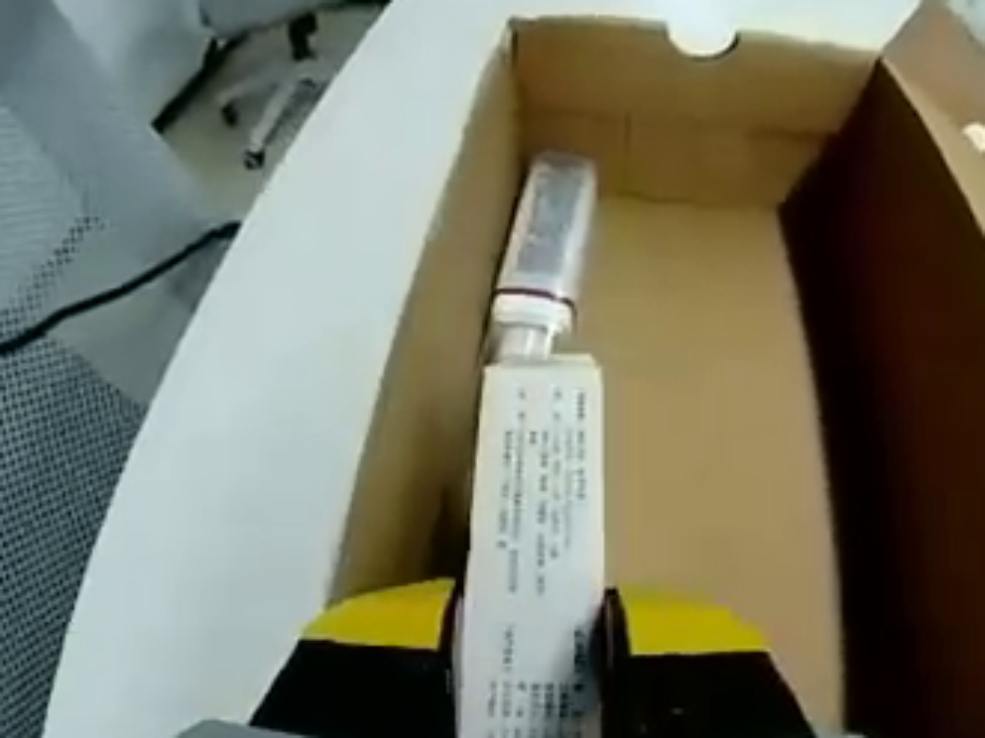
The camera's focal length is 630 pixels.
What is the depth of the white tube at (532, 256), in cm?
23.0
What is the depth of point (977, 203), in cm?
16.2
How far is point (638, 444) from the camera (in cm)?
20.6
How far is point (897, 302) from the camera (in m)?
0.192
